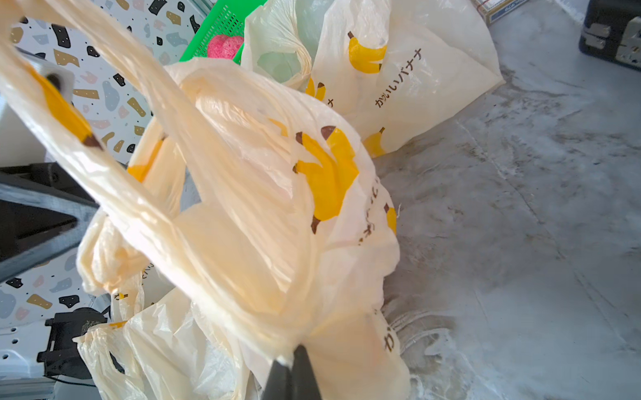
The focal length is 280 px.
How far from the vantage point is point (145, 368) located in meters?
0.349

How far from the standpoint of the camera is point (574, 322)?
234mm

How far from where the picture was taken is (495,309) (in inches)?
10.24

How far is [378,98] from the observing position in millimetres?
332

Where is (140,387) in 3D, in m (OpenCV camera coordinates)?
(-0.250, 0.242, 0.354)

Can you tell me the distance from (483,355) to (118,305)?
0.513m

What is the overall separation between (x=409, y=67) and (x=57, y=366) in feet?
2.021

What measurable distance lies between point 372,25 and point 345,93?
67mm

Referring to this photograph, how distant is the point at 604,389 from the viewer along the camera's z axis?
0.704ft

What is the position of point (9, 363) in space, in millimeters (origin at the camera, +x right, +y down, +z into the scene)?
(-489, 240, 380)

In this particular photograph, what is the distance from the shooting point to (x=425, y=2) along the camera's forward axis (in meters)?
0.323

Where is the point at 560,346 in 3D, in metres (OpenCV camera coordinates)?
(0.183, 0.106, 0.233)

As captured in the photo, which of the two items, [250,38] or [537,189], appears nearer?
[537,189]

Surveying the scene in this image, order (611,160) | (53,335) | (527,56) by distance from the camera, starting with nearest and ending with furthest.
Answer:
(611,160), (527,56), (53,335)

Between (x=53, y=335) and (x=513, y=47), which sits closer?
(x=513, y=47)

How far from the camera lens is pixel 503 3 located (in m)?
0.350

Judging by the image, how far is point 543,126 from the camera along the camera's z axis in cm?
29.6

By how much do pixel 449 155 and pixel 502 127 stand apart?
0.055 meters

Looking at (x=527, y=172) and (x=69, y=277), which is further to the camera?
(x=69, y=277)

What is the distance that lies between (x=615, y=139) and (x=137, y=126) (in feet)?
2.862

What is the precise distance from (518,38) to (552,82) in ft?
0.230

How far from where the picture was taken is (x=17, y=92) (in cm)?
6.7

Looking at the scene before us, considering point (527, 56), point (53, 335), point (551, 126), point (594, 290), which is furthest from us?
point (53, 335)
